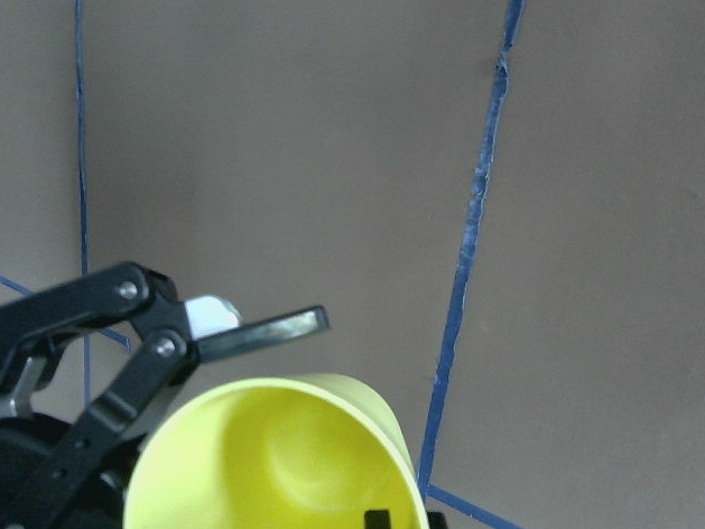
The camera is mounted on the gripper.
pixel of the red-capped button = not in view
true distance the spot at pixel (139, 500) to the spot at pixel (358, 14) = 29.7 centimeters
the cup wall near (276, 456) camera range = 19.9 centimeters
